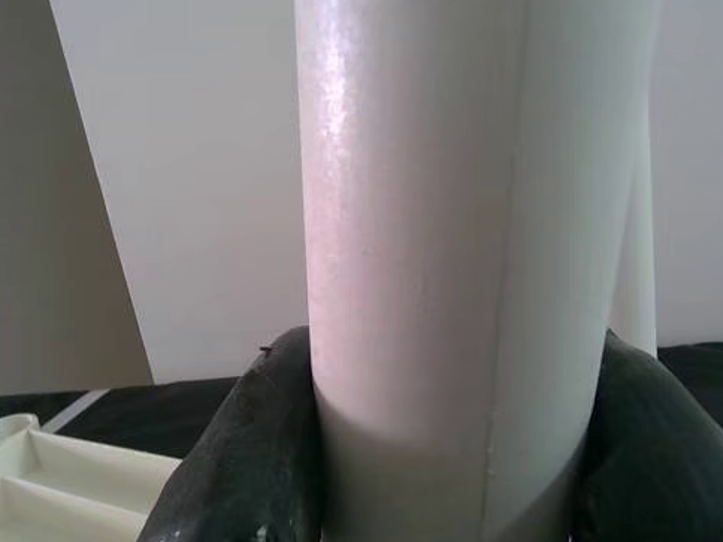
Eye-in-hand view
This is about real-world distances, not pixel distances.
> need distance pixel (604, 197) to pixel (592, 382)
Answer in a sentence.
Between pixel (604, 197) and pixel (592, 382), the distance is 2.0 cm.
> How far into the scene is pixel (569, 50), counting from the camera? Answer in a sentence.
The estimated depth of pixel (569, 50) from the camera is 5.5 cm.
> Report the depth value at pixel (448, 412). Answer in a sentence.
The image puts pixel (448, 412) at a depth of 6.1 cm.
